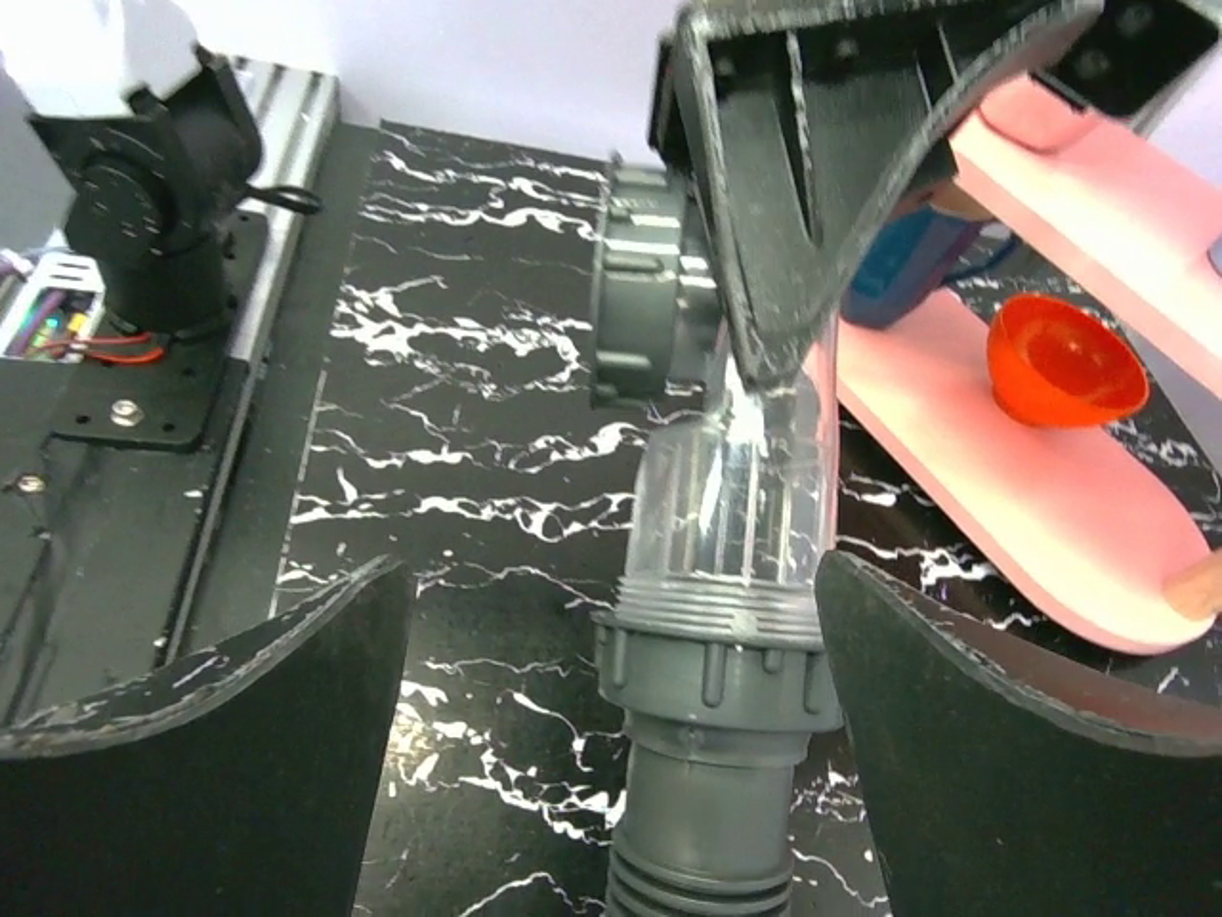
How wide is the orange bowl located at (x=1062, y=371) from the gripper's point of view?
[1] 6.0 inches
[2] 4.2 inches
2

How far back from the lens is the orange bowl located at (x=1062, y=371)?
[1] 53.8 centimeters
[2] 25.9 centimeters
1

